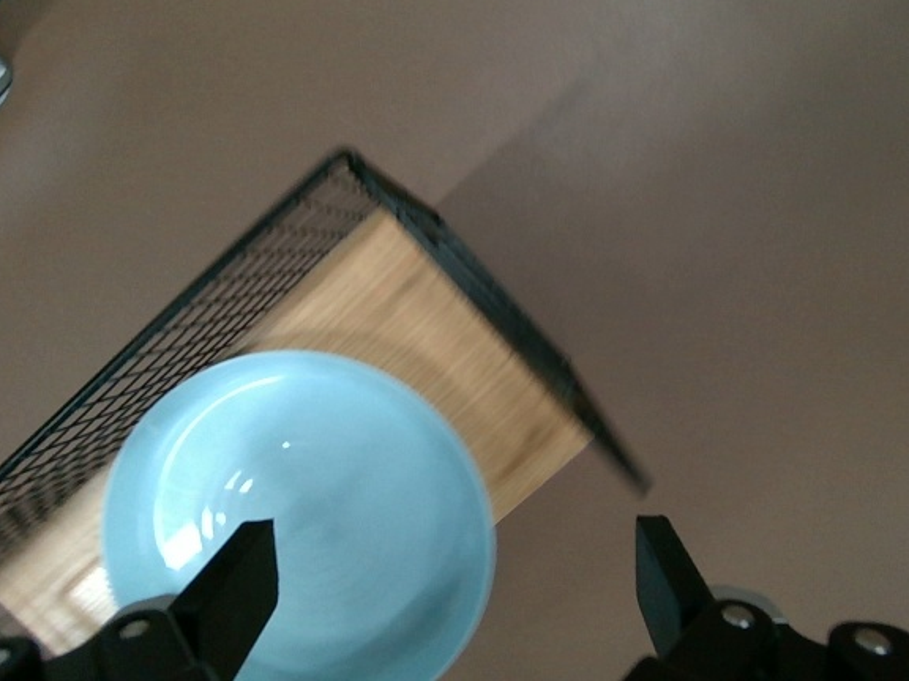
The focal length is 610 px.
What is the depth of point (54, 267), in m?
0.45
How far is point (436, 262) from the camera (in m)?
0.27
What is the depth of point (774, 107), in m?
0.43
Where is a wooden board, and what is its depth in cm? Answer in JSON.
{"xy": [374, 303], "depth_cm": 28.9}
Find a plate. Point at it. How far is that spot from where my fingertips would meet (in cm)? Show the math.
Where the fingertips would meet: pixel (456, 527), depth ≈ 16.4 cm
Plate: pixel (314, 443), depth ≈ 28.8 cm
Forward = object depth − fingertip depth = 28.8 − 16.4 = 12.4 cm
Right of the fingertips ≈ -7.5 cm
Down from the fingertips ≈ 0.6 cm
Distance = √(forward² + right² + down²) = √(12.4² + (-7.5)² + 0.6²) = 14.5 cm
